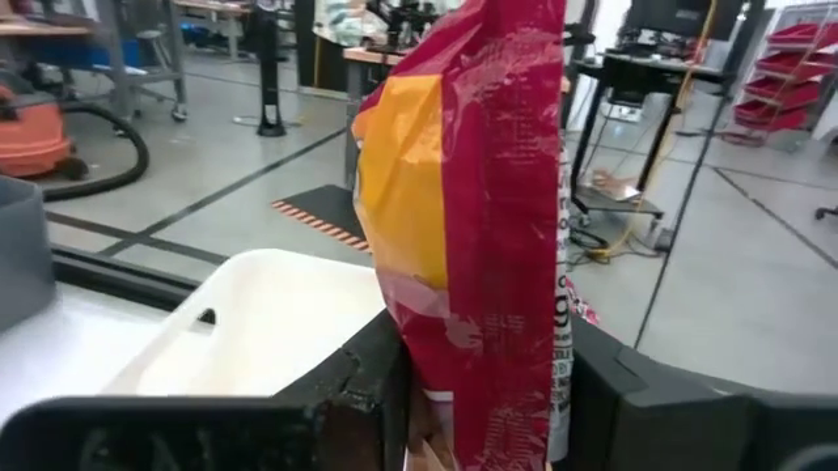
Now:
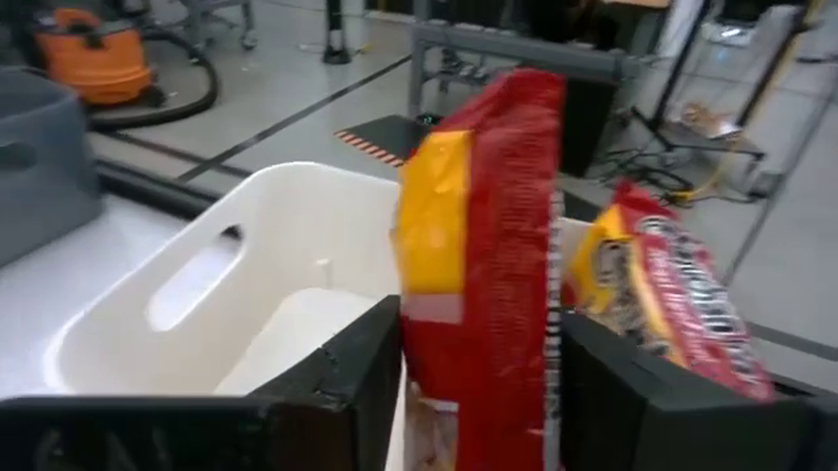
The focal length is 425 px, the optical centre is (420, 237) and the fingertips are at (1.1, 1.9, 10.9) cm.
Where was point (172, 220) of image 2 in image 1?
[129, 304]
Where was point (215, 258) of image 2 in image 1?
[194, 340]
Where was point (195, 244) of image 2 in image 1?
[179, 328]
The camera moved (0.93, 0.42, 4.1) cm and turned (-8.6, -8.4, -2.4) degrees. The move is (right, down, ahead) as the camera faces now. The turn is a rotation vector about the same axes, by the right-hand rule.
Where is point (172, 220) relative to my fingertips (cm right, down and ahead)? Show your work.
In image 1: (129, 304)
Lens distortion: small
Without the rotation = (129, 304) rotated by (8.6, 8.4, 2.4) degrees = (214, 227)
Parallax in x = 214 - 172 = 42 px
Pixels from centre = 214 - 420 = -206 px
Depth = (focal length × move right - pixels from centre × move ahead) / parallax = (425 × 0.93 - (-206) × 4.1) / 42 = (395.25 - (-844.6)) / 42 = 1239.85 / 42 = 29.5 cm
Right of the camera ≈ -17.4 cm
Down from the camera ≈ -1.2 cm
From the fingertips = (right, down, depth) - fingertips = (-17.4, -1.2, 29.5) - (1.1, 1.9, 10.9) = (-18.5, -3.1, 18.6) cm
Between the fingers? no
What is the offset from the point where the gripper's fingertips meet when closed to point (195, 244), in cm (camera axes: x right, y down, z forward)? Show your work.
In image 1: (179, 328)
Lens distortion: small
Without the rotation = (179, 328) rotated by (8.6, 8.4, 2.4) degrees = (257, 251)
Parallax in x = 257 - 195 = 62 px
Pixels from centre = 257 - 420 = -163 px
Depth = (focal length × move right - pixels from centre × move ahead) / parallax = (425 × 0.93 - (-163) × 4.1) / 62 = (395.25 - (-668.3)) / 62 = 1063.55 / 62 = 17.2 cm
Right of the camera = (x - centre x) × depth / focal length = (195 - 420) × 17.2 / 425 = -9.1 cm
Down from the camera = (y - centre y) × depth / focal length = (244 - 237) × 17.2 / 425 = 0.3 cm
From the fingertips = (right, down, depth) - fingertips = (-9.1, 0.3, 17.2) - (1.1, 1.9, 10.9) = (-10.2, -1.6, 6.3) cm
Between the fingers? no
